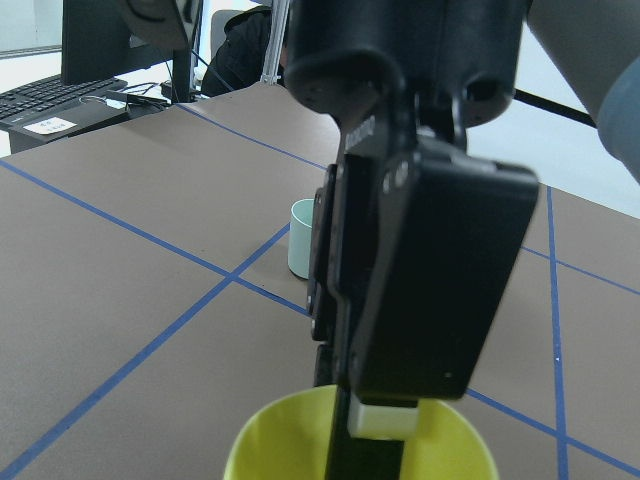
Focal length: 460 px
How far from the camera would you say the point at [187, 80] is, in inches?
Estimated at 42.8 inches.
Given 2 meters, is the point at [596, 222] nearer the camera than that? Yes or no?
Yes.
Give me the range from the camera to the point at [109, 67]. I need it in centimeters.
Its depth is about 91.4 centimeters.
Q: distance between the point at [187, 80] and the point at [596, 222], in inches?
Around 38.3 inches.
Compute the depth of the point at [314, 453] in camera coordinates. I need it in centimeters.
Roughly 18.3 centimeters.
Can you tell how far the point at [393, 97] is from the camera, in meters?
Looks like 0.134 meters.
